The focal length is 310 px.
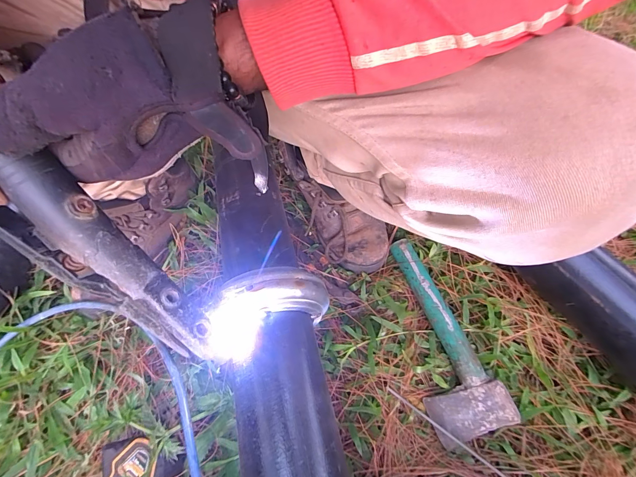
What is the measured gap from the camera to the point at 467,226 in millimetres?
185

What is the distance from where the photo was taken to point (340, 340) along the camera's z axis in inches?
16.13

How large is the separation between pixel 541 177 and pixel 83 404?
0.518 m

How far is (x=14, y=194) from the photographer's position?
0.620ft

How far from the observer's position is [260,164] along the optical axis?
35.2cm

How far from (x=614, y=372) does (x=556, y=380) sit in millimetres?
73

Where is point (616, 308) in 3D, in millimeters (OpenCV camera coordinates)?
(334, 78, 344)

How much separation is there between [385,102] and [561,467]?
41.9 cm

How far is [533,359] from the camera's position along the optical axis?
0.402 meters

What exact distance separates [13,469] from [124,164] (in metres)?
0.406

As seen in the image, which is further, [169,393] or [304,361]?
[169,393]

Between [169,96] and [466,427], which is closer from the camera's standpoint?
[169,96]

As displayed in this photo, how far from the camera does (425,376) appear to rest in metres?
0.399

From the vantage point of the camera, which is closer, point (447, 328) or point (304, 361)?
point (304, 361)

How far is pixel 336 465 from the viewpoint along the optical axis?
0.793 ft

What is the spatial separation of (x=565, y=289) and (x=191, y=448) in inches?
18.01

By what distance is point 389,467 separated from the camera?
0.334 m

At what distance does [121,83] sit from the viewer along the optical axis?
15.6cm

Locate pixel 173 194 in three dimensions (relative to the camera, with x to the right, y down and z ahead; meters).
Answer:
(-0.216, -0.065, 0.460)

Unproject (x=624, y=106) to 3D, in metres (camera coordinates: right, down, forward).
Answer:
(0.133, -0.057, 0.133)

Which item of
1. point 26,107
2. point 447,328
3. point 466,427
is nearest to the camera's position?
point 26,107

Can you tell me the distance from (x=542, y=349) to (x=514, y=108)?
14.95 inches

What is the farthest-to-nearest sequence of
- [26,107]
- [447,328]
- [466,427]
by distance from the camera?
[447,328], [466,427], [26,107]
